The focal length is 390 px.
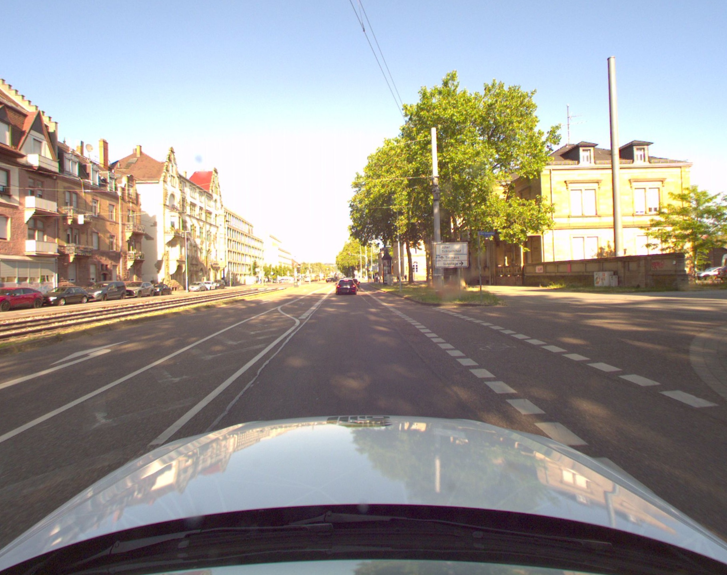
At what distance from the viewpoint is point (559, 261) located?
1043 inches

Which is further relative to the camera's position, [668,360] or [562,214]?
[562,214]

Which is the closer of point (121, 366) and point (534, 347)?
point (121, 366)

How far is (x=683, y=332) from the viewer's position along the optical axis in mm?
7792

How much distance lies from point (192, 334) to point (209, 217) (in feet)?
235

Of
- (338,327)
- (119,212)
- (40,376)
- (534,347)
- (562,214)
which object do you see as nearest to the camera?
(40,376)

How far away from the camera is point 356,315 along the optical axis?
1437 cm

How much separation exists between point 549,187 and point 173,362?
3186 centimetres

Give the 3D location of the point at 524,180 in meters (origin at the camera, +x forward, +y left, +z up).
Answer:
(34.28, -14.16, 9.32)

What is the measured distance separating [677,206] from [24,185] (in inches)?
1935

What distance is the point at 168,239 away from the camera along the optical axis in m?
55.1

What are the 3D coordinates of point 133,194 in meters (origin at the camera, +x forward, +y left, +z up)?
(47.08, 28.77, 11.50)

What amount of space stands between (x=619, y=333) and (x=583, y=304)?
269 inches

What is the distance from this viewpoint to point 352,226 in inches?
1872

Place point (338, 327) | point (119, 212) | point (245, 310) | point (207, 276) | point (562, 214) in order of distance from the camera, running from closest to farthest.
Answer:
point (338, 327) → point (245, 310) → point (562, 214) → point (119, 212) → point (207, 276)

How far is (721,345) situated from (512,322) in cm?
448

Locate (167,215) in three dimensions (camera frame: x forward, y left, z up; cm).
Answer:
(5623, 2906, 1052)

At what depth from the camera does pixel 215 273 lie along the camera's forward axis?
78.4 meters

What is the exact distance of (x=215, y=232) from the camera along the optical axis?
78.3 m

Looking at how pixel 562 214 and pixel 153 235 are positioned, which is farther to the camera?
pixel 153 235

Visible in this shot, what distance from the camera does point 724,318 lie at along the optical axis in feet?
30.0

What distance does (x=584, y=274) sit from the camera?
78.4ft

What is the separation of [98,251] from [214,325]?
124ft
